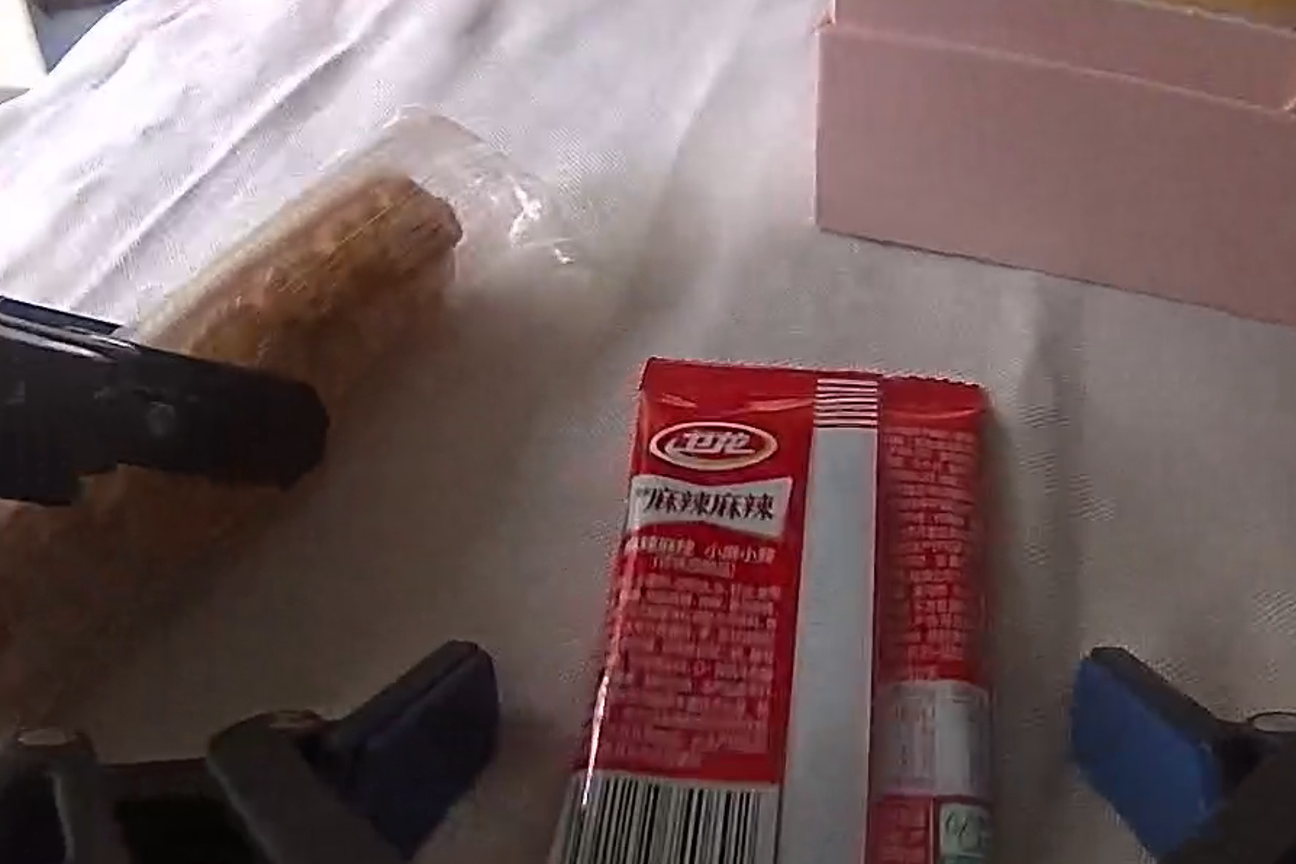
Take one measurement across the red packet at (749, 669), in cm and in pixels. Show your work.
True size ≈ 5.5 cm
Edges: (598, 672), (984, 666)
Apparent size = √((984 − 598)² + (672 − 666)²) = 386 px
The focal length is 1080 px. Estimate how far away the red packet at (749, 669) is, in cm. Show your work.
Depth = focal length × true size ÷ apparent size = 1080 × 5.5 ÷ 386 = 15.4 cm
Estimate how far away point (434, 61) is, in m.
0.310
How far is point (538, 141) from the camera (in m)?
0.274
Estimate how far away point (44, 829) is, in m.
0.069
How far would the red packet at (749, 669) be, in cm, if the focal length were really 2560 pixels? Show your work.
Depth = focal length × true size ÷ apparent size = 2560 × 5.5 ÷ 386 = 36.5 cm
